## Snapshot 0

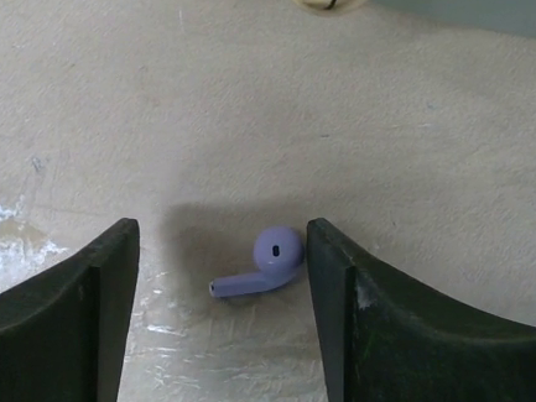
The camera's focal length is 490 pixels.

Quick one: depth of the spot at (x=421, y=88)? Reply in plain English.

I'd say 0.152 m.

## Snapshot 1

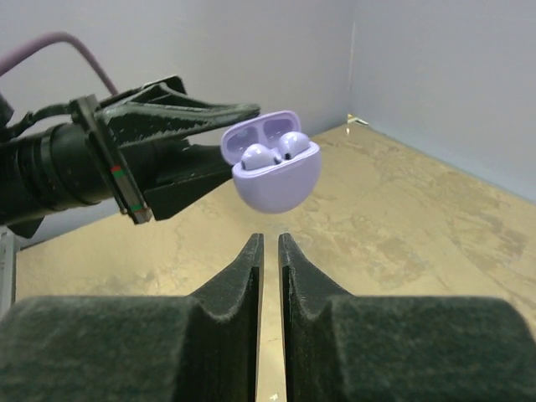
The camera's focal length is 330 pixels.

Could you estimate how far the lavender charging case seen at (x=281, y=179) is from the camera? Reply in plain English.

The lavender charging case seen at (x=281, y=179) sits about 0.165 m away.

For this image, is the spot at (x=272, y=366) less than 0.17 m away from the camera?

No

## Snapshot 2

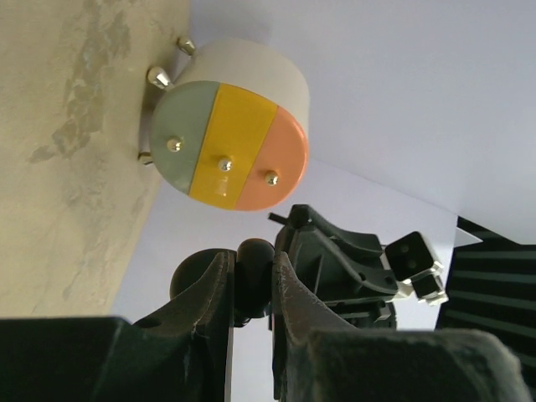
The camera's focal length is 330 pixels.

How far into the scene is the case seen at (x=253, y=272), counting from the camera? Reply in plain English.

I'd estimate 0.139 m.

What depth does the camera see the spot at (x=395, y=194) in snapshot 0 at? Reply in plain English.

Approximately 0.153 m.

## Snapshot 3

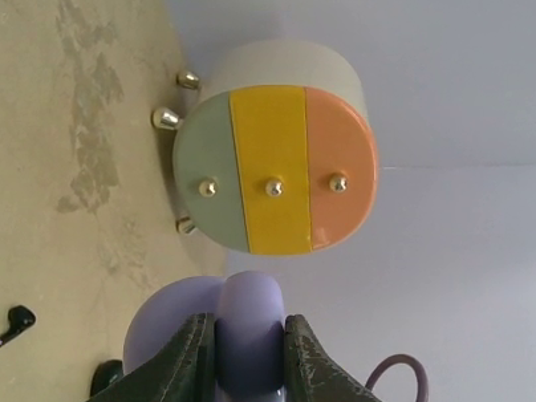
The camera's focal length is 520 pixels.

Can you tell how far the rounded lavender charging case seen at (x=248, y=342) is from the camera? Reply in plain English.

The rounded lavender charging case seen at (x=248, y=342) sits about 0.135 m away.

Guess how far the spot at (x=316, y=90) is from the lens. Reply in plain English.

Depth: 0.549 m.

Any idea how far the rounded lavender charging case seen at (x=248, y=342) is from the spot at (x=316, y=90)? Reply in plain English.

Looks like 0.445 m.

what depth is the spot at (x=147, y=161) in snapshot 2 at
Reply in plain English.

It's roughly 0.531 m from the lens.

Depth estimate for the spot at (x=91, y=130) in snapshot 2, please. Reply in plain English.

About 0.326 m from the camera.

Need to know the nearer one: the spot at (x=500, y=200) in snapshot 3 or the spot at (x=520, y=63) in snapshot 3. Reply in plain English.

The spot at (x=520, y=63) in snapshot 3, it seems.

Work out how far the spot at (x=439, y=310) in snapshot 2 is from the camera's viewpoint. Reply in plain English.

It's roughly 2.537 m from the lens.

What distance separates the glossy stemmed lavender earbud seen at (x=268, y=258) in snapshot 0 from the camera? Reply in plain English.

Depth: 0.153 m.

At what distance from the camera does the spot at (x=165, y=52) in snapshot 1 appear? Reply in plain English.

Around 0.533 m.

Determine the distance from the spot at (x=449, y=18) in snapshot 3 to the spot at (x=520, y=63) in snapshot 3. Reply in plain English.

0.157 m

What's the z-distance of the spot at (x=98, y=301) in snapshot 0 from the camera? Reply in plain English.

Maybe 0.099 m.

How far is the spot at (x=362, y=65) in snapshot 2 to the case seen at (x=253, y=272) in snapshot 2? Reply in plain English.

Approximately 0.531 m.

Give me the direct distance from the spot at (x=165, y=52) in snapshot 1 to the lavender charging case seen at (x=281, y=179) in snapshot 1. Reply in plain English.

0.474 m or so.

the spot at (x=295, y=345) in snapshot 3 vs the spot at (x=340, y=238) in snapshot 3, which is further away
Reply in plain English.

The spot at (x=340, y=238) in snapshot 3 lies farther out.

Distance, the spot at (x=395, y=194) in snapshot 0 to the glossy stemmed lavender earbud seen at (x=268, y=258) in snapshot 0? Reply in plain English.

Looks like 0.044 m.

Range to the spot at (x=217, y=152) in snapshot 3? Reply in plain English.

I'd say 0.588 m.

